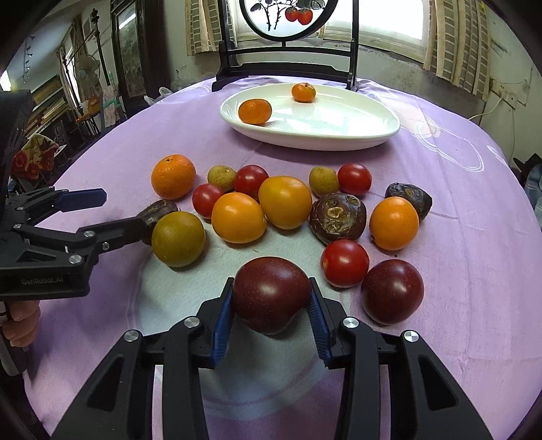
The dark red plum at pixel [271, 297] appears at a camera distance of 0.09 metres.
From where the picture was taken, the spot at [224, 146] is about 0.24 metres away.
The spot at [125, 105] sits 1.26 metres from the camera.
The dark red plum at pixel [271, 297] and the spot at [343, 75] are 0.49 metres apart.
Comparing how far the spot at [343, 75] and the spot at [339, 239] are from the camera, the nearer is the spot at [339, 239].
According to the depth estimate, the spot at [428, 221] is 0.15 metres from the camera.
